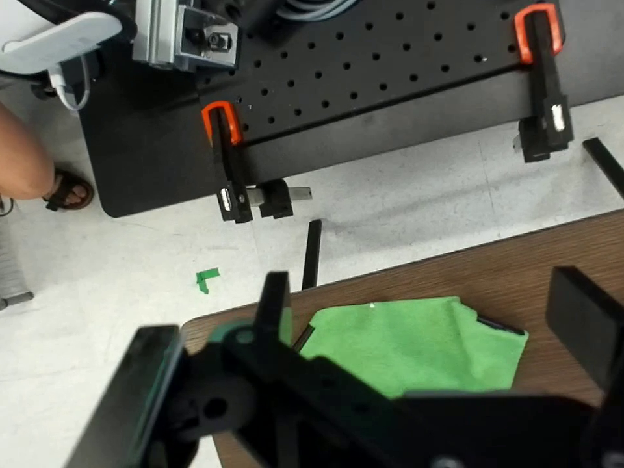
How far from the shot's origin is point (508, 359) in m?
0.42

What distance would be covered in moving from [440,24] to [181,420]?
351mm

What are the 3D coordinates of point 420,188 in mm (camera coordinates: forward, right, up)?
(1092, 253, 105)

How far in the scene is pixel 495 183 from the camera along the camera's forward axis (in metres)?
1.03

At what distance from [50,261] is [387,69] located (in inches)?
57.80

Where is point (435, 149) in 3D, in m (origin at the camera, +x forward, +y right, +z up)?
(1.071, 0.283, 0.193)

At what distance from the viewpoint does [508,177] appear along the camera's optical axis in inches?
40.30

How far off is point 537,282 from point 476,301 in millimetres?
57

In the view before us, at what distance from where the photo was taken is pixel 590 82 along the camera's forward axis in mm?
342

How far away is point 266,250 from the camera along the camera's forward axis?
4.220 feet

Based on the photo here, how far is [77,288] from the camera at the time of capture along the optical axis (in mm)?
1517

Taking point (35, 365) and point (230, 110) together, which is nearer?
point (230, 110)

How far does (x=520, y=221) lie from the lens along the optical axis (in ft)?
3.36

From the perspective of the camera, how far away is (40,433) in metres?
1.62

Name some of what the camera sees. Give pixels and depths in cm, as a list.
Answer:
- perforated worktop [363, 73]: 38.4 cm

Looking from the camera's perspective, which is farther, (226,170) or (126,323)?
(126,323)

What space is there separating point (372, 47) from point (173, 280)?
1144 mm
